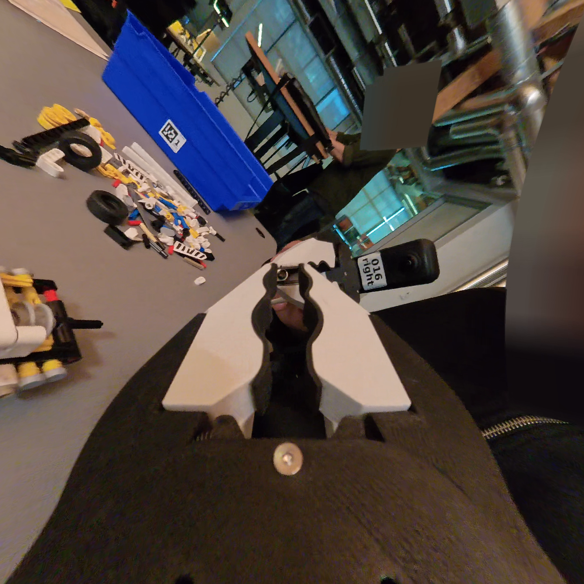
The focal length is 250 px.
Could you work out the distance between the spot at pixel (338, 37) and the spot at pixel (171, 453)? I need it in cm. Round it. Leave out the unit.
=> 638
How far from the spot at pixel (165, 220) is the spot at pixel (65, 380)? I need it in cm. Round it. Leave out the unit.
=> 21
Tell which is farther away: the spot at pixel (338, 37) or the spot at pixel (171, 453).
=> spot at pixel (338, 37)
depth of the spot at pixel (165, 220)
I need it in cm. Round it. Leave out the unit.
=> 29
How far is the spot at pixel (65, 380) beyond the spot at pixel (256, 304) as seen from the camera? I need it in cm. Round it. Leave out the unit.
=> 3
Please report the distance between the lens and the spot at pixel (545, 575). I need it in cm. Round it. Leave out the unit.
=> 4
How far would I have to move to get from the spot at pixel (256, 304) to the spot at pixel (545, 575) in a straight line? I need it in cm. Round it. Leave out the unit.
=> 9
For this image, determine the depth of the spot at pixel (370, 399). I need it in cm. Round it. Leave out the unit.
=> 7
